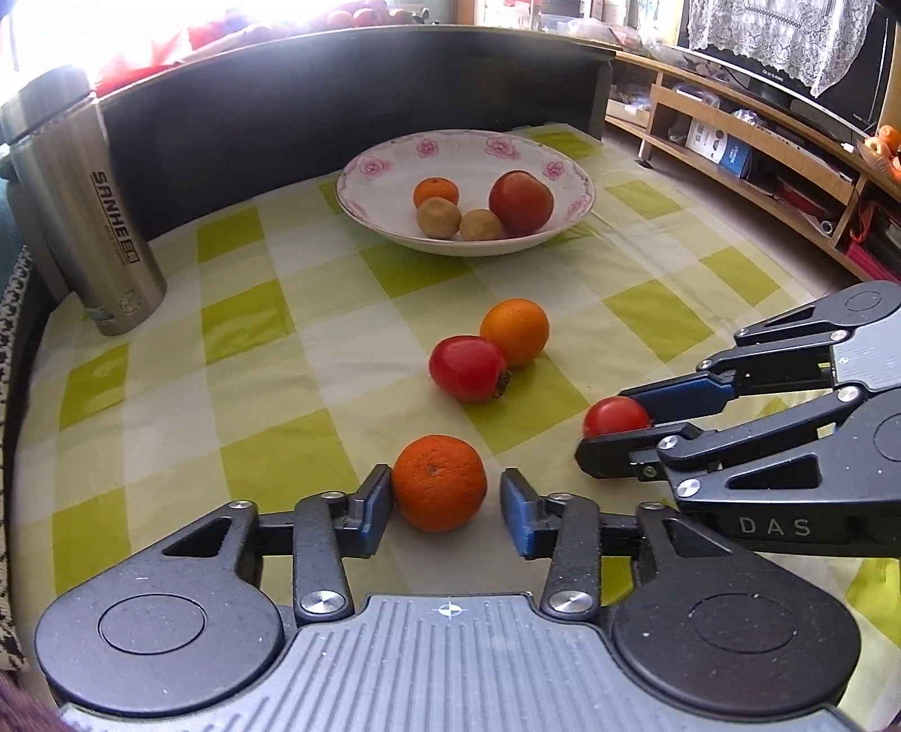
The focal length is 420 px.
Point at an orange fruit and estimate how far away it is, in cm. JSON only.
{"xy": [439, 483], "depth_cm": 13.4}
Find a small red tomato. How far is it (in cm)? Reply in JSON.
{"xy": [467, 367], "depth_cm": 18.0}
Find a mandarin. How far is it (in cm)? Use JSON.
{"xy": [445, 189], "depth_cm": 26.5}
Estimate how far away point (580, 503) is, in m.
0.103
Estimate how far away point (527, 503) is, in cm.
11.0
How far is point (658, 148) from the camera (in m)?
1.203
